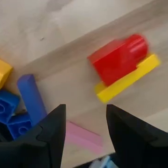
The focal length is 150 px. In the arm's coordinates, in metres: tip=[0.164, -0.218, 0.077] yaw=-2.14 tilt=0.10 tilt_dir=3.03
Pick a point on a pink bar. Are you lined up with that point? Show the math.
Pink bar: at (81, 135)
Going straight down, the gripper lands at: (76, 71)
Error right in the picture: about 0.008 m
Error up in the picture: about -0.092 m
Picture right, in the arm's axes = (cos(yaw), sin(yaw)) = (cos(-2.14), sin(-2.14)) = (-0.539, -0.842)
Picture up, in the arm's axes = (-sin(yaw), cos(yaw)) = (0.842, -0.539)
Move = error right * picture right + error up * picture up = 0.008 * (-0.539, -0.842) + (-0.092) * (0.842, -0.539) = (-0.082, 0.043) m
New position = tip + move = (0.164, -0.218) + (-0.082, 0.043) = (0.082, -0.175) m
Distance to move = sqrt((-0.082)^2 + 0.043^2) = 0.093 m
Lined up (within 0.02 m)? 0.093 >= 0.02, so no
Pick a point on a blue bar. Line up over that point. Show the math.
Blue bar: at (32, 98)
Going straight down, the gripper lands at: (76, 71)
Error right in the picture: about -0.051 m
Error up in the picture: about -0.023 m
Picture right, in the arm's axes = (cos(yaw), sin(yaw)) = (cos(-2.14), sin(-2.14)) = (-0.539, -0.842)
Picture up, in the arm's axes = (-sin(yaw), cos(yaw)) = (0.842, -0.539)
Move = error right * picture right + error up * picture up = -0.051 * (-0.539, -0.842) + (-0.023) * (0.842, -0.539) = (0.008, 0.055) m
New position = tip + move = (0.164, -0.218) + (0.008, 0.055) = (0.172, -0.163) m
Distance to move = sqrt(0.008^2 + 0.055^2) = 0.056 m
Lined up before moving (within 0.02 m)? 0.056 >= 0.02, so no
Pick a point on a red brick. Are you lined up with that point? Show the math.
Red brick: at (118, 56)
Going straight down, the gripper lands at: (76, 71)
Error right in the picture: about 0.039 m
Error up in the picture: about 0.026 m
Picture right, in the arm's axes = (cos(yaw), sin(yaw)) = (cos(-2.14), sin(-2.14)) = (-0.539, -0.842)
Picture up, in the arm's axes = (-sin(yaw), cos(yaw)) = (0.842, -0.539)
Move = error right * picture right + error up * picture up = 0.039 * (-0.539, -0.842) + 0.026 * (0.842, -0.539) = (0.001, -0.047) m
New position = tip + move = (0.164, -0.218) + (0.001, -0.047) = (0.165, -0.265) m
Distance to move = sqrt(0.001^2 + (-0.047)^2) = 0.047 m
Lined up (within 0.02 m)? 0.047 >= 0.02, so no
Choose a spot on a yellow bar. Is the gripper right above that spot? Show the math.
Yellow bar: at (128, 79)
Going straight down, the gripper lands at: (76, 71)
Error right in the picture: about 0.054 m
Error up in the picture: about 0.000 m
Picture right, in the arm's axes = (cos(yaw), sin(yaw)) = (cos(-2.14), sin(-2.14)) = (-0.539, -0.842)
Picture up, in the arm's axes = (-sin(yaw), cos(yaw)) = (0.842, -0.539)
Move = error right * picture right + error up * picture up = 0.054 * (-0.539, -0.842) + 0.000 * (0.842, -0.539) = (-0.029, -0.045) m
New position = tip + move = (0.164, -0.218) + (-0.029, -0.045) = (0.135, -0.263) m
Distance to move = sqrt((-0.029)^2 + (-0.045)^2) = 0.054 m
Lined up (within 0.02 m)? 0.054 >= 0.02, so no
